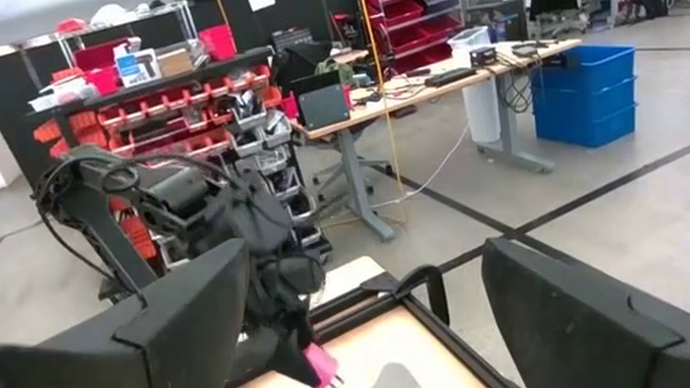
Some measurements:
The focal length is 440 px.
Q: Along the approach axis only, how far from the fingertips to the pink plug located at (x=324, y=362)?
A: 11.9 in
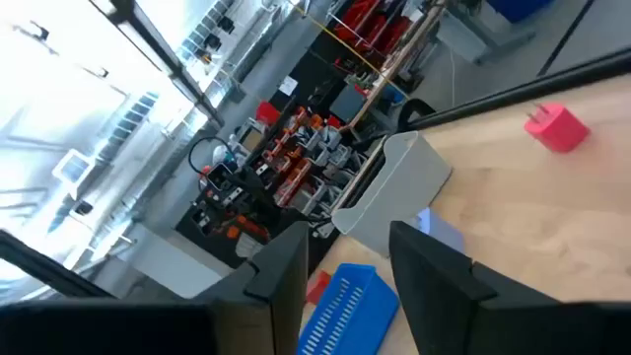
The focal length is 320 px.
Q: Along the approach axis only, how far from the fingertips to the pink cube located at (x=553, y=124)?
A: 8.3 in
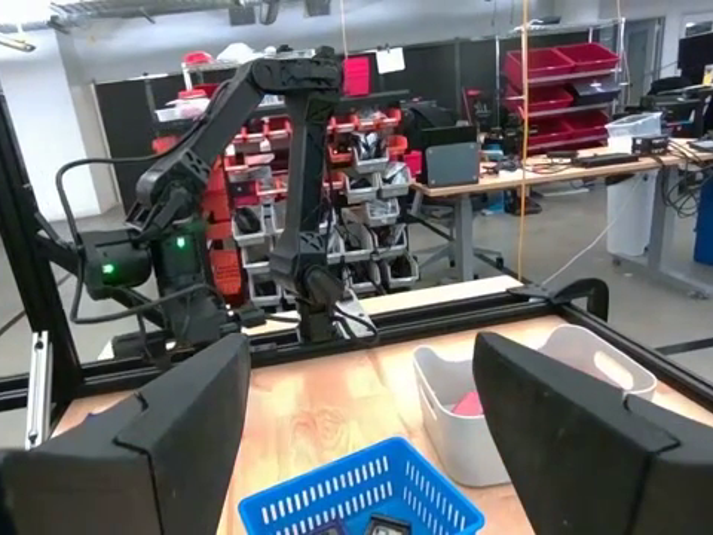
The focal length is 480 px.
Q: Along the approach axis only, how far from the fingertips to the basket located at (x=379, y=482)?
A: 9.1 in
